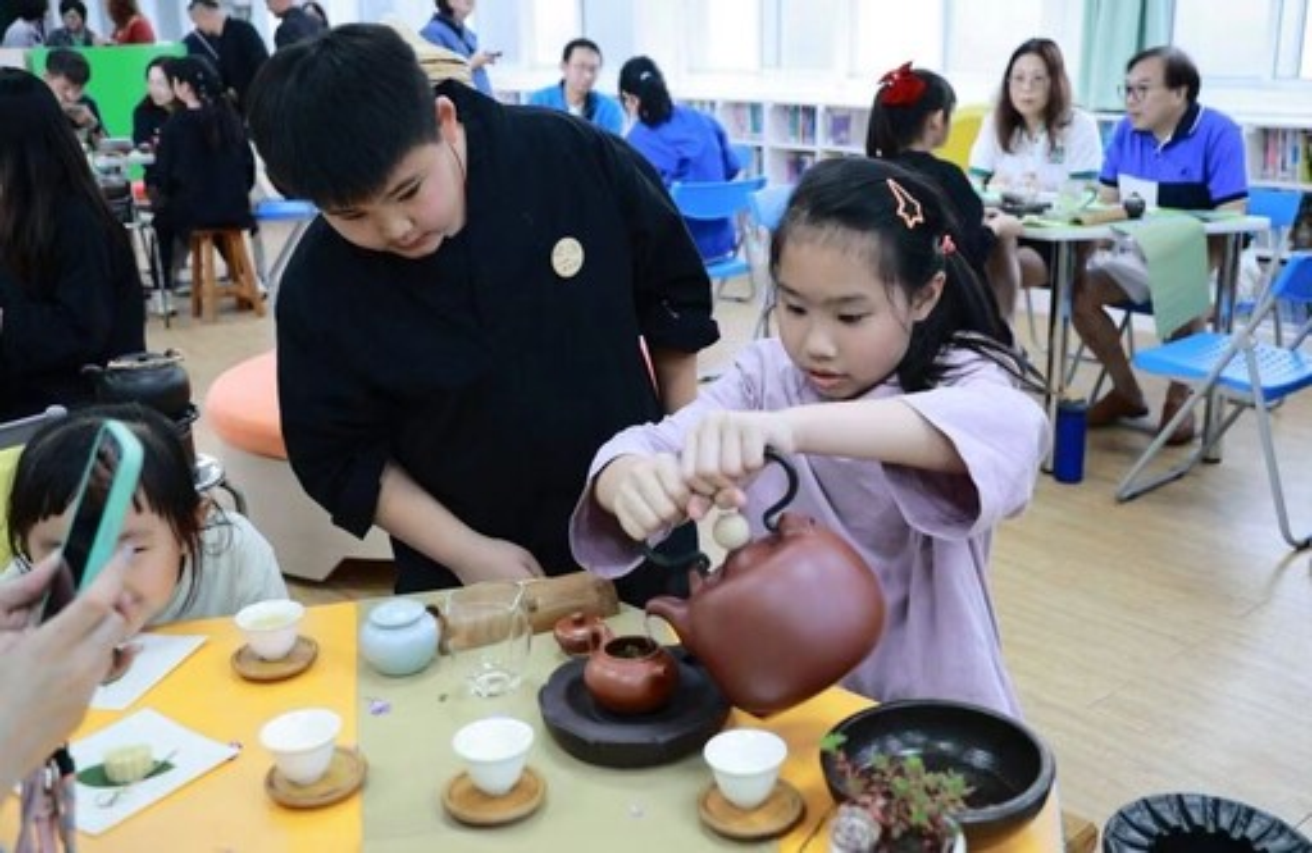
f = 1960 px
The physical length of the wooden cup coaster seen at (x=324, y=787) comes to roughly 0.1m.
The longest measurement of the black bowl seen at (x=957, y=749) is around 0.2m.
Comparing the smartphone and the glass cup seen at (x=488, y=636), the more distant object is the glass cup.
